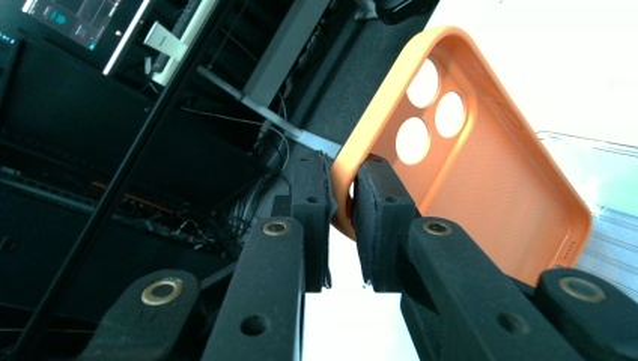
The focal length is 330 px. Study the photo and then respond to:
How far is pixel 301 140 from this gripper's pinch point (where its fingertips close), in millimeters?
1527

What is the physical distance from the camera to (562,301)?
0.054 meters

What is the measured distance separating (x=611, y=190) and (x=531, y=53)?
0.406 ft

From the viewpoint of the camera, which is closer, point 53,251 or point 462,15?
point 462,15

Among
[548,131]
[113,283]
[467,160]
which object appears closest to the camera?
[467,160]

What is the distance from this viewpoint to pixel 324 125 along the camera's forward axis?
63.01 inches

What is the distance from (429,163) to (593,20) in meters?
0.208

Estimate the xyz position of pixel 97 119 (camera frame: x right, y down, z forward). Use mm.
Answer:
(-868, -241, 1270)

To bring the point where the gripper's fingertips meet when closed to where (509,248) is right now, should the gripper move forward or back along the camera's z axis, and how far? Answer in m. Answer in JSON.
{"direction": "forward", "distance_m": 0.050}

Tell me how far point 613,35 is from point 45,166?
173.6 centimetres

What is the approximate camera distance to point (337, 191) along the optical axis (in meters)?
0.101

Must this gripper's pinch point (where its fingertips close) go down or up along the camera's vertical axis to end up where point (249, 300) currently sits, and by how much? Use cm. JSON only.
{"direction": "down", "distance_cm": 1.8}

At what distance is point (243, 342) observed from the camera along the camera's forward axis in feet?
0.153

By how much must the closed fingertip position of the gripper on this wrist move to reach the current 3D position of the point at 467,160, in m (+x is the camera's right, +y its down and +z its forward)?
(0.049, -0.010, 0.018)

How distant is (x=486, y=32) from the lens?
0.287 metres

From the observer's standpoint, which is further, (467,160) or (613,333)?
(467,160)

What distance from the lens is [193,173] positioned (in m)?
1.593

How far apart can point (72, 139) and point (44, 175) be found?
8.60 inches

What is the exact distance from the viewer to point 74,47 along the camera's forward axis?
3.687 ft

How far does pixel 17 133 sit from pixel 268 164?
1.043m

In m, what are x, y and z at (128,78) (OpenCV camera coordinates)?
(-0.753, -0.405, 1.287)

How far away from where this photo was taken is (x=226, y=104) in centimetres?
163.6

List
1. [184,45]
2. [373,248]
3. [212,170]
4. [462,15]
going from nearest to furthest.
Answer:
1. [373,248]
2. [462,15]
3. [184,45]
4. [212,170]

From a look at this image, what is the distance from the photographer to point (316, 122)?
1654mm

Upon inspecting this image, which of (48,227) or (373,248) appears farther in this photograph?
(48,227)

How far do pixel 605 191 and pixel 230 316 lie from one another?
217 millimetres

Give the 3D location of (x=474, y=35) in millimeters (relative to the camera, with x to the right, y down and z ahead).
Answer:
(143, -134, 297)
